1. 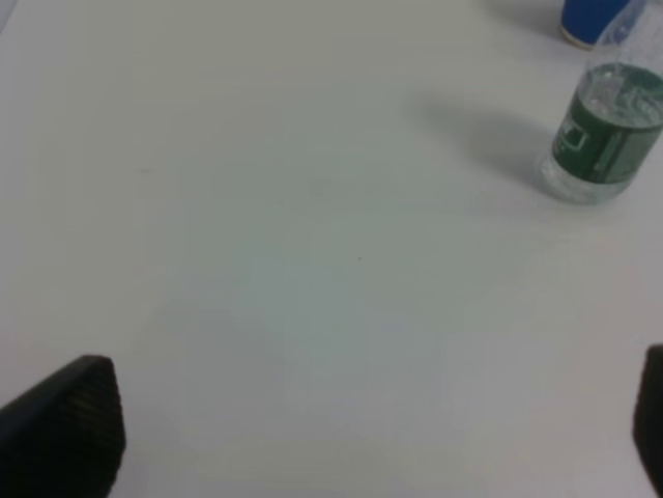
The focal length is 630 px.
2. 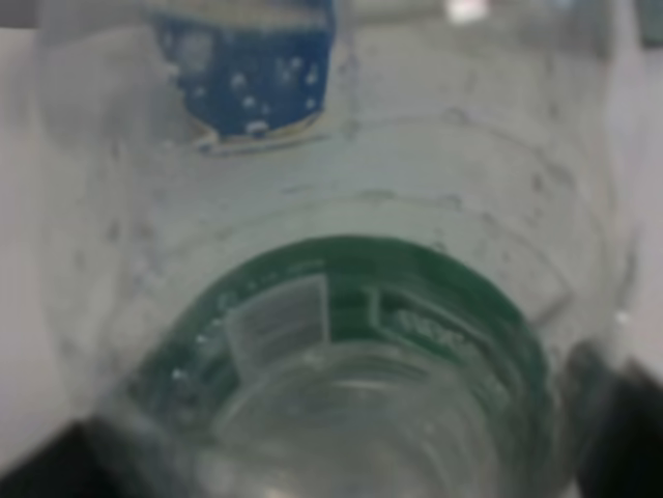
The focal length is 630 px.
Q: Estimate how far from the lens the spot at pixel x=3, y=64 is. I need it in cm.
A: 24.9 centimetres
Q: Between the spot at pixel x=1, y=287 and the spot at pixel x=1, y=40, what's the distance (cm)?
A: 13.7 centimetres
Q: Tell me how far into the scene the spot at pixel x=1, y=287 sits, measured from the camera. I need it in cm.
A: 16.8 centimetres
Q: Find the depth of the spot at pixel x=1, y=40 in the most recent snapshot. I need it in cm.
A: 25.6 centimetres
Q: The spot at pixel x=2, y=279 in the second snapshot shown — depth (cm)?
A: 17.1 centimetres
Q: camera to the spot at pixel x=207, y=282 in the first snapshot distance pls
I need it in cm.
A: 35.9 centimetres
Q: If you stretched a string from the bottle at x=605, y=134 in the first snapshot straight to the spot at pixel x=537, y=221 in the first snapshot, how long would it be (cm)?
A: 6.9 centimetres
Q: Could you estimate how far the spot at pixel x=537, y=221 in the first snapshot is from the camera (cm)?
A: 39.6 centimetres
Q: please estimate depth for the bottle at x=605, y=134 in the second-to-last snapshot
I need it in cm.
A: 34.9 centimetres
